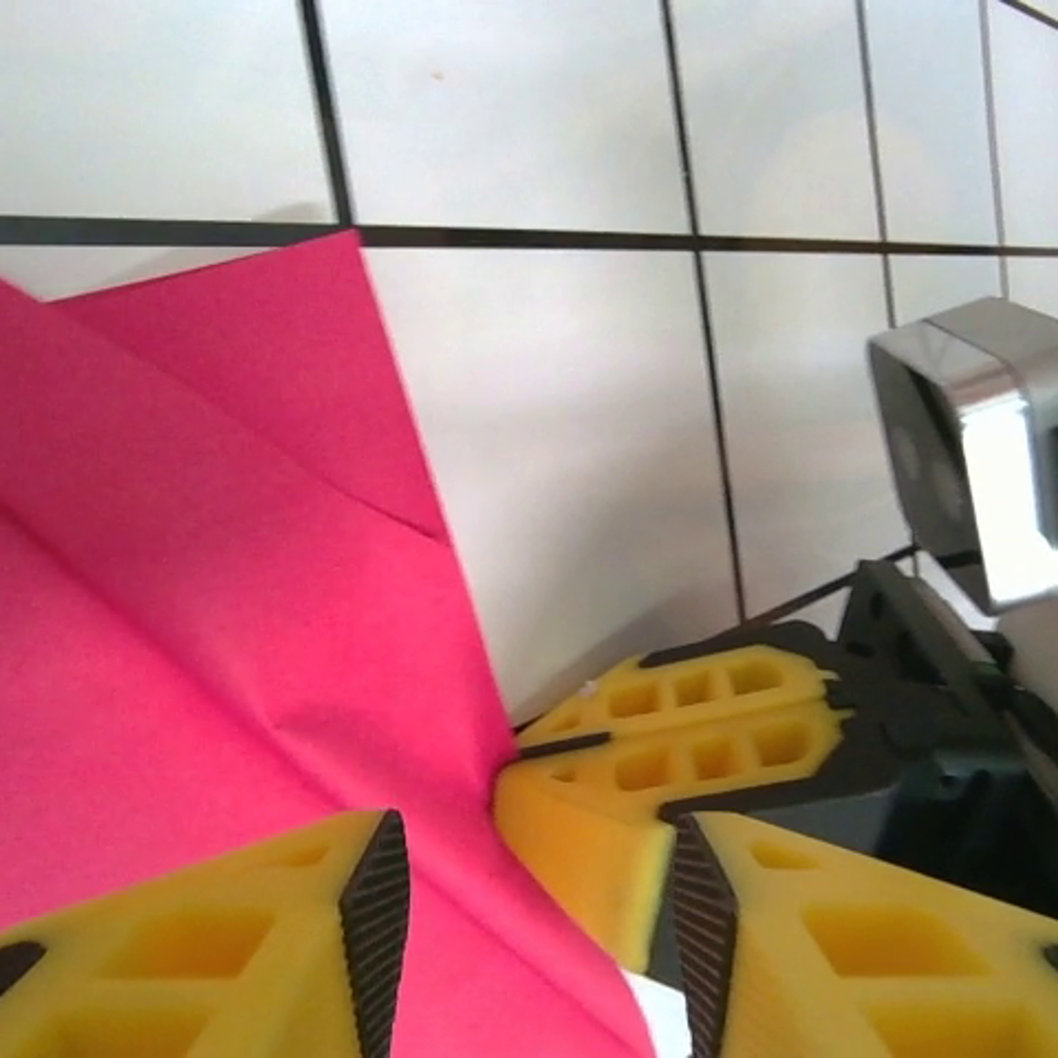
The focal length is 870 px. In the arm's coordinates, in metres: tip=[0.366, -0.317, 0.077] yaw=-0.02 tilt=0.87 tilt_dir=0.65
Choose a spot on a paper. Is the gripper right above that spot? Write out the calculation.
Paper: at (153, 618)
Where the gripper would land: (284, 760)
Gap right in the picture: about -0.019 m
Gap up in the picture: about 0.024 m
Picture right, in the arm's axes = (cos(yaw), sin(yaw)) = (cos(-0.02), sin(-0.02)) = (1.000, -0.020)
Picture up, in the arm's axes = (-sin(yaw), cos(yaw)) = (0.020, 1.000)
Move = gap right * picture right + gap up * picture up = -0.019 * (1.000, -0.020) + 0.024 * (0.020, 1.000) = (-0.019, 0.024) m
New position = tip + move = (0.366, -0.317) + (-0.019, 0.024) = (0.347, -0.293) m
Distance to move = sqrt((-0.019)^2 + 0.024^2) = 0.031 m
Lined up (within 0.02 m)? 0.031 >= 0.02, so no
